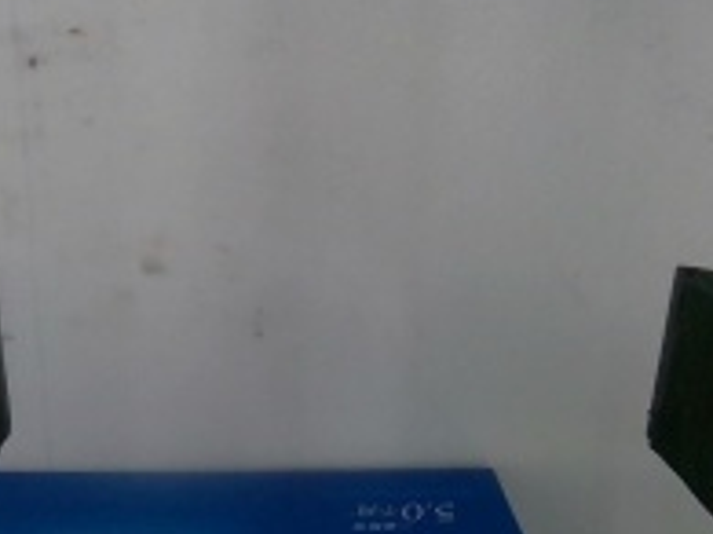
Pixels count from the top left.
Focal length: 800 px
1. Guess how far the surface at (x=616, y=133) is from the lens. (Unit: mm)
263
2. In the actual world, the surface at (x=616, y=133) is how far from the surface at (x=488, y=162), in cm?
4.1
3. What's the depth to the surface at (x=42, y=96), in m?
0.242
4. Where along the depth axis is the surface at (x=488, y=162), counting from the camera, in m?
0.261
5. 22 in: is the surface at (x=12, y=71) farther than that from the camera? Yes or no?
No.
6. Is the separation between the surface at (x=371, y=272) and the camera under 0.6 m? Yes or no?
Yes.
